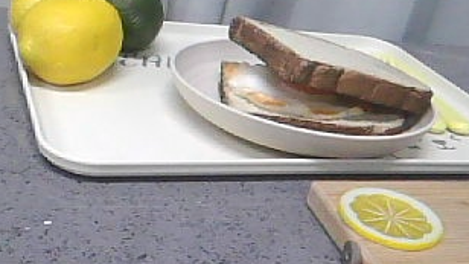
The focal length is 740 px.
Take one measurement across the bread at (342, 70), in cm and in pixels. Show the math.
True span ≈ 15.1 cm
Endpoints: (230, 39), (431, 96)
Span in pixels = √((431 - 230)² + (96 - 39)²) = 209 px
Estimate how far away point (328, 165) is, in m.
0.485
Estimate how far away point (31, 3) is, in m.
0.562
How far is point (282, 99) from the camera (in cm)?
51.4
